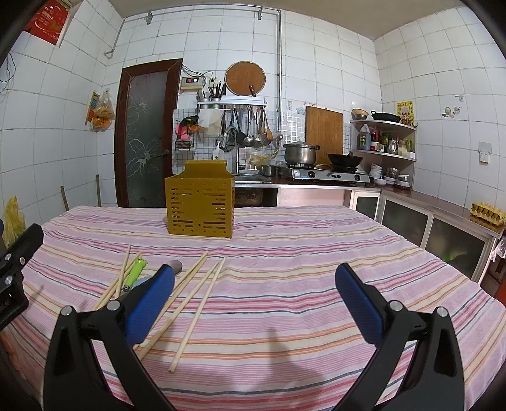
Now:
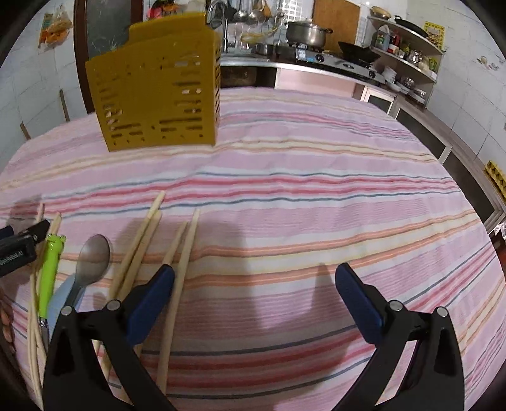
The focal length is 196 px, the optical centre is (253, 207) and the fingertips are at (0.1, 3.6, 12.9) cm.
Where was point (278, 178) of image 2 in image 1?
[261, 249]
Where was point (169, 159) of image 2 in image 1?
[208, 241]
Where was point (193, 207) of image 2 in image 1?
[222, 257]
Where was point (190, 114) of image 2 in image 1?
[219, 220]
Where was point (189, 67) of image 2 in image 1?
[220, 196]
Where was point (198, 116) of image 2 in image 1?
[223, 222]
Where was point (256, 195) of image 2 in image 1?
[250, 254]
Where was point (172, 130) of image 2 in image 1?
[209, 227]
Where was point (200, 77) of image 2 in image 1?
[225, 201]
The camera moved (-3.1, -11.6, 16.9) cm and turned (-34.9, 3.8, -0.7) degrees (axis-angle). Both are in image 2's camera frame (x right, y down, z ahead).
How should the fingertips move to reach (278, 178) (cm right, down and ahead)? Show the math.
In image 1: (261, 249)
Lens distortion: small
Without the rotation = (261, 249) rotated by (34.9, -3.8, 0.7) degrees = (248, 125)
Disparity in y = 125 - 178 = -53 px
Pixels from centre = 125 - 207 = -82 px
Depth = (focal length × move down - pixels from centre × move ahead) / disparity = (196 × (-11.6) - (-82) × 16.9) / (-53) = (-2273.6 - (-1385.8)) / (-53) = -887.8 / (-53) = 16.8 cm
Right of the camera = (x - centre x) × depth / focal length = (278 - 253) × 16.8 / 196 = 2.1 cm
Down from the camera = (y - centre y) × depth / focal length = (178 - 207) × 16.8 / 196 = -2.5 cm
Offset = (right, down, depth) - fingertips = (2.1, -2.5, 16.8) - (0.1, 3.6, 12.9) = (2.0, -6.1, 3.9) cm
Between the fingers? no
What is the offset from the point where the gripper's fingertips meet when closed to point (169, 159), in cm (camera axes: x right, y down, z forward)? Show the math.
In image 1: (208, 241)
Lens distortion: too large to triangulate
Depth ≈ 18.4 cm
Right of the camera ≈ -8.7 cm
Down from the camera ≈ -4.9 cm
Offset = (right, down, depth) - fingertips = (-8.7, -4.9, 18.4) - (0.1, 3.6, 12.9) = (-8.8, -8.5, 5.5) cm
Between the fingers? no
